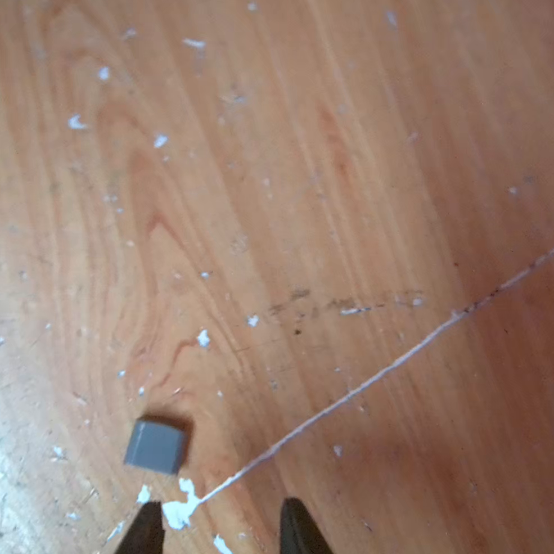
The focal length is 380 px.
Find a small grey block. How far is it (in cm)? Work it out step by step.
Position in the image: (157, 443)
Endpoints: (129, 439), (182, 453)
Apparent span = √((182 − 129)² + (453 − 439)²) = 55 px
Actual span ≈ 1.9 cm
Distance = focal length × actual span / apparent span = 380 × 1.9 / 55 = 13.1 cm
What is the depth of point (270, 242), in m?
0.135
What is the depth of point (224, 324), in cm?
13.4
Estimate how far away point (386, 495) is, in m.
0.143
